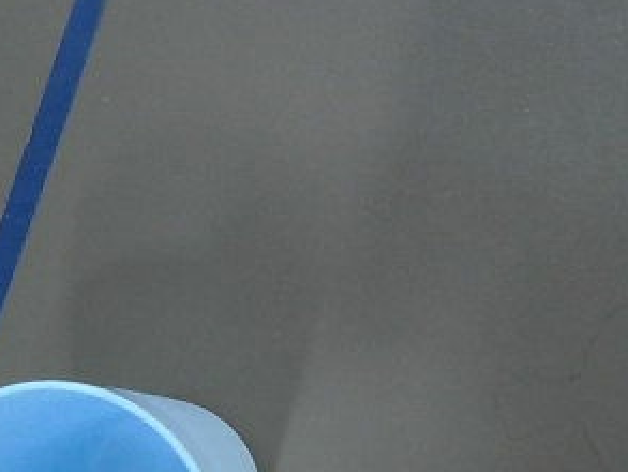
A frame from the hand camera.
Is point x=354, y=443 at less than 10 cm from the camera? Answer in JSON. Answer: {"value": false}
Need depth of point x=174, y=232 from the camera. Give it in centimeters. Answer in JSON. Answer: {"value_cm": 29.5}
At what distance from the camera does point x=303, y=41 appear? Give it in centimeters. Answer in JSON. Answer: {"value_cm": 29.4}
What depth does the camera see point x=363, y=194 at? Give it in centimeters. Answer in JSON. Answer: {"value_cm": 28.7}
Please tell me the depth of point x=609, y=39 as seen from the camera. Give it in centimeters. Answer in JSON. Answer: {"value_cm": 27.9}
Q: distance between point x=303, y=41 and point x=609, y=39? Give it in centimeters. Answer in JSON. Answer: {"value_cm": 8.7}
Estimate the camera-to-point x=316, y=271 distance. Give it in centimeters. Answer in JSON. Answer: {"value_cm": 28.7}
